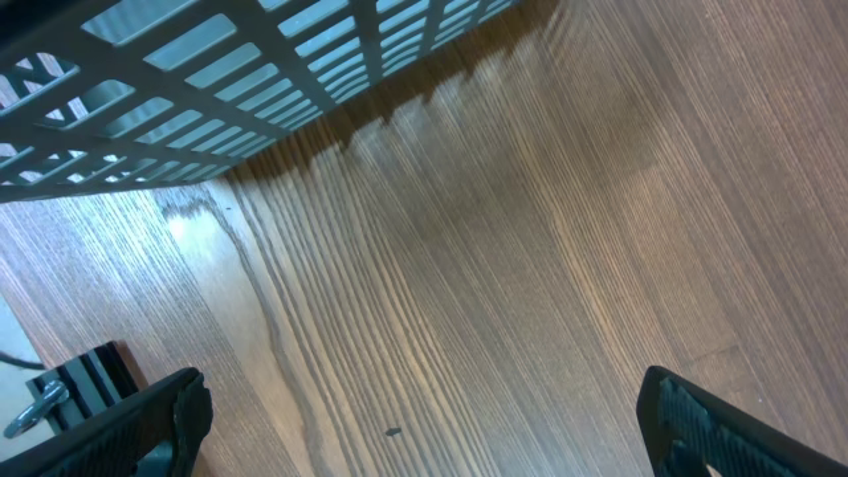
Query: Which way and how far, on each of its three axes, should the hand travel to reach the light grey slatted basket at (157, 86)?
Result: 8.6 cm left, 5.6 cm up, 7.4 cm forward.
